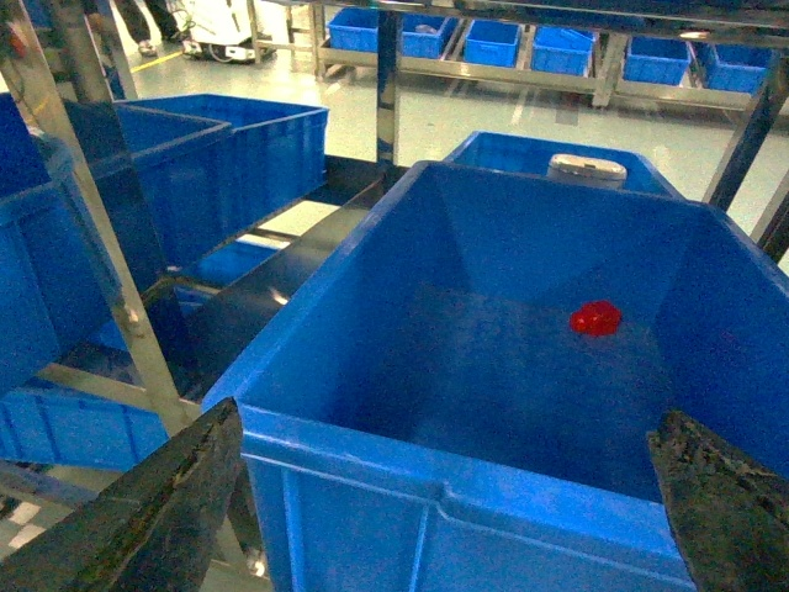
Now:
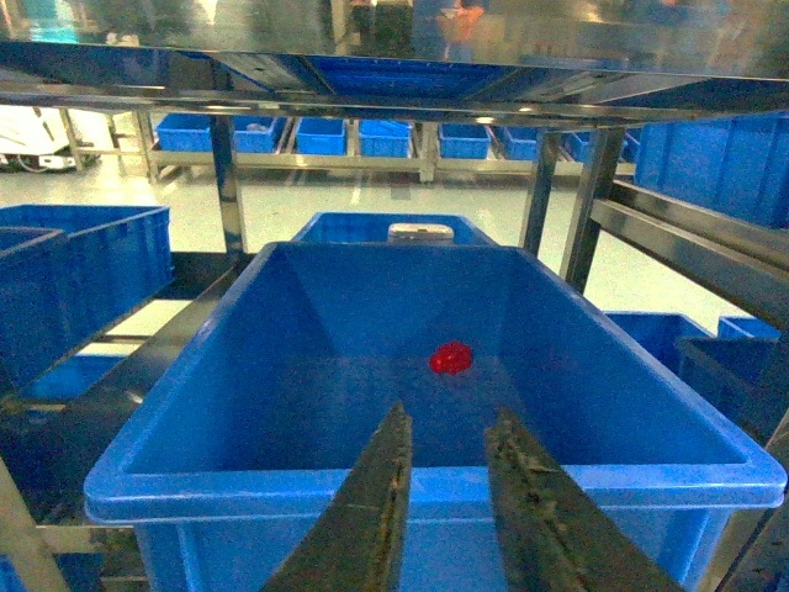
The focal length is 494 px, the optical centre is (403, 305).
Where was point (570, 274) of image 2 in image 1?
[763, 243]
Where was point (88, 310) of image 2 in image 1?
[244, 203]
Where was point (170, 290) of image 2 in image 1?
[320, 193]
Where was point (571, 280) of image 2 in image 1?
[766, 252]
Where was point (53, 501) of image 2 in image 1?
[194, 381]
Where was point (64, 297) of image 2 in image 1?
[225, 190]
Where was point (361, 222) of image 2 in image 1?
[520, 148]
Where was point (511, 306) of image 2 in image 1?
[684, 273]
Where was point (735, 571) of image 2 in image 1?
out of view
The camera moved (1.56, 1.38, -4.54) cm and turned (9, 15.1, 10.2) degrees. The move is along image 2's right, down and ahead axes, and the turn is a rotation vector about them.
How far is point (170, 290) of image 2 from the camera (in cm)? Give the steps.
Same point in image 1: (320, 193)
Lens distortion: small
With the camera's turn undone = (320, 193) rotated by (-9, -15.1, -10.2) degrees = (167, 296)
Disparity in y = 296 - 290 = 6 px, too small to triangulate
Depth by eye ≈ 110.3 cm
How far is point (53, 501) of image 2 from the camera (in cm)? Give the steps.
Same point in image 1: (194, 381)
Lens distortion: small
With the camera's turn undone = (194, 381) rotated by (-9, -15.1, -10.2) degrees = (31, 541)
Disparity in y = 541 - 501 = 40 px
Pixels from centre = 541 - 305 = 236 px
Depth = (focal length × move down - pixels from centre × move ahead) / disparity = (494 × 1.38 - 236 × (-4.54)) / 40 = (681.72 - (-1071.44)) / 40 = 1753.16 / 40 = 43.8 cm
